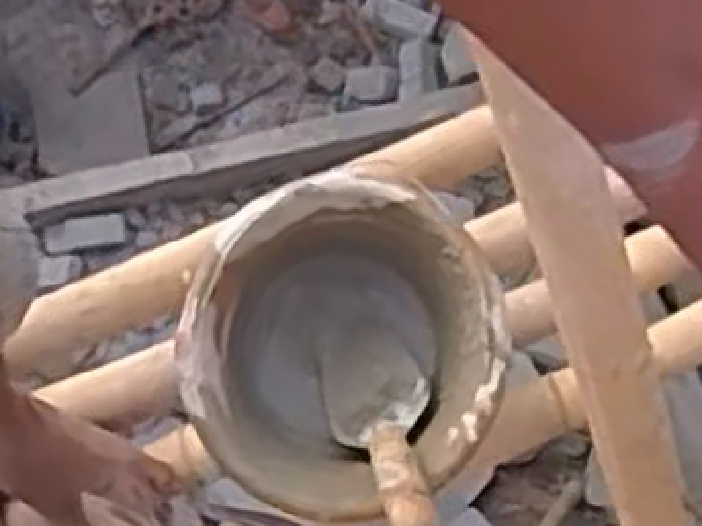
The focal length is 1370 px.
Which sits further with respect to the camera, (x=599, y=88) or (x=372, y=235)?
(x=372, y=235)

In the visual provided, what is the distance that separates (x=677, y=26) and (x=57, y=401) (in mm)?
995

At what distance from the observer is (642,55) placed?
0.35 meters

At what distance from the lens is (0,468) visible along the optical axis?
1149mm

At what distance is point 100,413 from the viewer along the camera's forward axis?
126.3 centimetres

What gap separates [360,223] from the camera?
1136mm

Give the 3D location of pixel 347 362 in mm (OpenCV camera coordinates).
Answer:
(-3, 88, 1209)

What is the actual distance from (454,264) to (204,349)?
213mm

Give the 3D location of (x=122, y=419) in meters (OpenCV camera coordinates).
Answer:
(-0.211, 0.145, 1.272)

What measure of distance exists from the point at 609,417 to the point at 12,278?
43.4cm

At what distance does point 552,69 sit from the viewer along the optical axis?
1.194ft

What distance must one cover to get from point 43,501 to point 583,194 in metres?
0.58

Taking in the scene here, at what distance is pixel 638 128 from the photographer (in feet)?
1.18

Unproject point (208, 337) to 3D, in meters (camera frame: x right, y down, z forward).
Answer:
(-0.111, 0.058, 1.072)

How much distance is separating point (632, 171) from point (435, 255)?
748mm

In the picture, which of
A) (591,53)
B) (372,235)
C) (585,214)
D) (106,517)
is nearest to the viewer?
(591,53)

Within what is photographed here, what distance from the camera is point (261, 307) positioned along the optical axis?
1.25 meters

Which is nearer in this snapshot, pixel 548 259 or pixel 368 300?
pixel 548 259

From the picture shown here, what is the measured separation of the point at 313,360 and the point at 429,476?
0.672 ft

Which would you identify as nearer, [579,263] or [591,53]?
[591,53]

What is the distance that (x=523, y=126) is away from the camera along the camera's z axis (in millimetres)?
788

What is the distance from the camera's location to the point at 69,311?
1.32 m

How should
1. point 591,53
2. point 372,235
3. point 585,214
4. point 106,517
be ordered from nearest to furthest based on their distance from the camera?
point 591,53 → point 585,214 → point 106,517 → point 372,235
